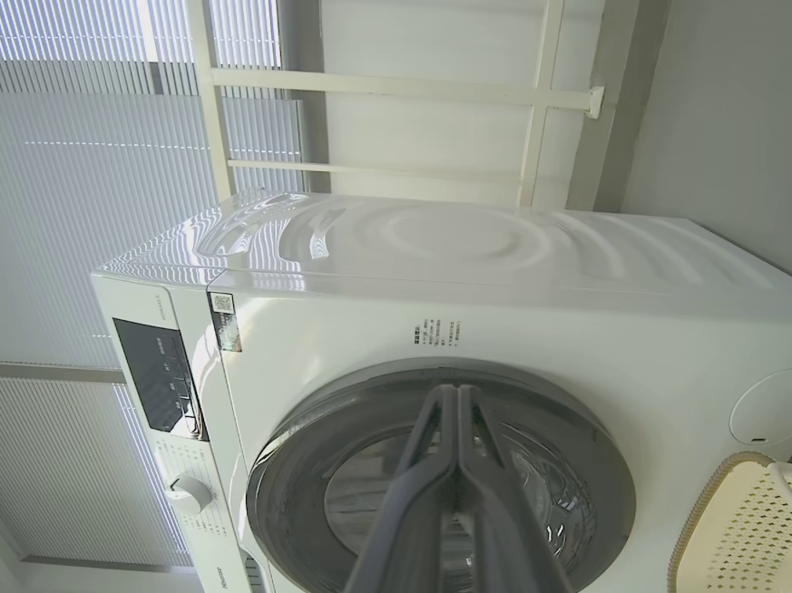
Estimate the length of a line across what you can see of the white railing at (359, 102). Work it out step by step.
True span ~ 92.7 cm
Endpoints: (201, 102), (601, 102)
Apparent span = 601 - 201 = 400 px
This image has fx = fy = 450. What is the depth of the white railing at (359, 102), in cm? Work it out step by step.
Depth = focal length * true span / apparent span = 450 * 92.7 / 400 = 104.3 cm
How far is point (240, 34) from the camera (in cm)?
106.5
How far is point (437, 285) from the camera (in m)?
0.445
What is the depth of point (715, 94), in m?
0.736
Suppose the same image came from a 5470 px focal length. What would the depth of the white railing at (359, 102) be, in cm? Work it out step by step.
Depth = focal length * true span / apparent span = 5470 * 92.7 / 400 = 1267.7 cm
